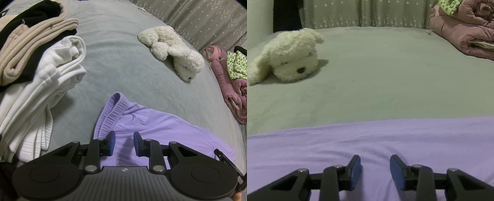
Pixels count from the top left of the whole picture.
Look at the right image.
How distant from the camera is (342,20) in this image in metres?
2.13

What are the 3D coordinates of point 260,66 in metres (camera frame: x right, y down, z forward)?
(-0.290, -0.097, 0.360)

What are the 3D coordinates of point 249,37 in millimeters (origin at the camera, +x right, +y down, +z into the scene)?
(-1531, -852, 1550)

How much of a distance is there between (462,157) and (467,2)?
0.70 meters

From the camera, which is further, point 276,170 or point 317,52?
point 317,52

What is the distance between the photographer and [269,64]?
0.37 metres

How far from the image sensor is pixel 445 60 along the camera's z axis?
1.596ft

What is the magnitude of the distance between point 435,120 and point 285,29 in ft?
8.29

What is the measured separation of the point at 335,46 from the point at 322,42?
0.20 meters

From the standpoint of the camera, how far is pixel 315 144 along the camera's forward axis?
0.18m

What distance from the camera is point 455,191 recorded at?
0.06m

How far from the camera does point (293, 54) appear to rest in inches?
13.30

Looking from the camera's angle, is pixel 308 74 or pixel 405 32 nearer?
pixel 308 74

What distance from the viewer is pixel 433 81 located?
34.0 centimetres

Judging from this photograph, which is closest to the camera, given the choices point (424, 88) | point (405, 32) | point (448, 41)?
point (424, 88)

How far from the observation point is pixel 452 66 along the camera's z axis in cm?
44.1

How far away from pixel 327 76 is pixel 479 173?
1.133ft
